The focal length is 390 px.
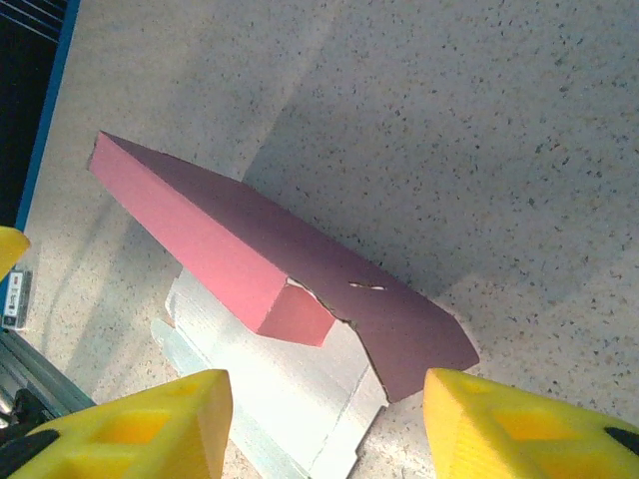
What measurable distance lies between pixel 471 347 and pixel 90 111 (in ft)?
1.936

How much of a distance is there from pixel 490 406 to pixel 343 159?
251mm

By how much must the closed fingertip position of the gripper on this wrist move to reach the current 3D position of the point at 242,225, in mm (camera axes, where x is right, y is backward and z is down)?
(-40, -99, -44)

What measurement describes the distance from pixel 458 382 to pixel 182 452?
0.054 meters

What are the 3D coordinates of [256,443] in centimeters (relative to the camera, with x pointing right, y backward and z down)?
(-5.2, -31.0, 16.0)

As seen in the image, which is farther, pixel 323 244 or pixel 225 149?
pixel 225 149

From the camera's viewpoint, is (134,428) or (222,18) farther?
(222,18)

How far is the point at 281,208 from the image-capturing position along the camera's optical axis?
0.319 m

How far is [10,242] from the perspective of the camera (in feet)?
0.924

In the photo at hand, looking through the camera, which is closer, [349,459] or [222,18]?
[349,459]

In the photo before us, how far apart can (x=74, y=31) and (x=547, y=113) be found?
0.721 meters

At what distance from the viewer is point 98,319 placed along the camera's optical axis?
1.527 feet

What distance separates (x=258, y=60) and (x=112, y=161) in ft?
0.637

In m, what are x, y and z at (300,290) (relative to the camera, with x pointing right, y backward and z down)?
(-0.008, -0.153, 0.018)

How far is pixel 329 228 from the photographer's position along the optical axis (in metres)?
0.300

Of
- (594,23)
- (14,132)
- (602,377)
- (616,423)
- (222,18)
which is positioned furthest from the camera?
(14,132)

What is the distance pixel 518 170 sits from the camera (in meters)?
0.232

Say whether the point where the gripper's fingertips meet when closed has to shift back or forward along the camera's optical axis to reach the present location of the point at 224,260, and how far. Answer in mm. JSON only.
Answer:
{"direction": "forward", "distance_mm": 76}

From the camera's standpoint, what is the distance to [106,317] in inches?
17.97

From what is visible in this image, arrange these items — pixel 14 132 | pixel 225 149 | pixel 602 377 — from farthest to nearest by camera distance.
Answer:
1. pixel 14 132
2. pixel 225 149
3. pixel 602 377

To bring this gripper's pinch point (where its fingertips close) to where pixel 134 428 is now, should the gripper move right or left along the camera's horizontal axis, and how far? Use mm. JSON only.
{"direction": "left", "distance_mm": 36}

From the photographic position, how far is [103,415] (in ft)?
0.225

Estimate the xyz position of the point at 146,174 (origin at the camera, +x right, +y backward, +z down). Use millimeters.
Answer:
(-97, -216, -39)

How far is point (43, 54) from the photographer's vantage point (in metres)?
0.672

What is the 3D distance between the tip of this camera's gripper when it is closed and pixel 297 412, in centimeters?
22.1

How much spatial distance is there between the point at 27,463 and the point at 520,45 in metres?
0.293

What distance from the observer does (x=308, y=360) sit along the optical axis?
0.294 meters
